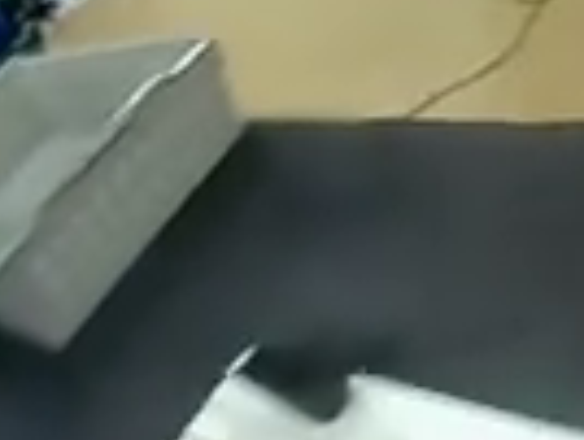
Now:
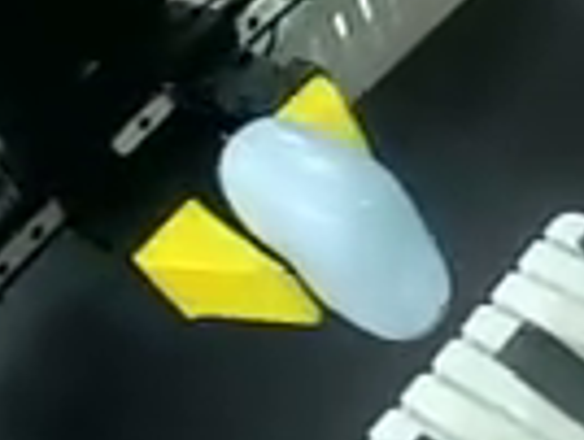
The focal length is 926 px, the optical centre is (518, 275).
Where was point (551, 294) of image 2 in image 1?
[227, 418]
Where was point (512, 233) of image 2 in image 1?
[209, 375]
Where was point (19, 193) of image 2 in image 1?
moved
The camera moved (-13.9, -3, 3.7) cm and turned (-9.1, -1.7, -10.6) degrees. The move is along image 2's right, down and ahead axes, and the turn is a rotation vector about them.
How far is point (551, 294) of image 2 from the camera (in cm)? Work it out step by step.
Same point in image 1: (227, 418)
Lens distortion: too large to triangulate
Depth by eye ≈ 38.7 cm
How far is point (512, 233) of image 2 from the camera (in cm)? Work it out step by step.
Same point in image 1: (209, 375)
Lens distortion: too large to triangulate
Depth by eye ≈ 42.5 cm
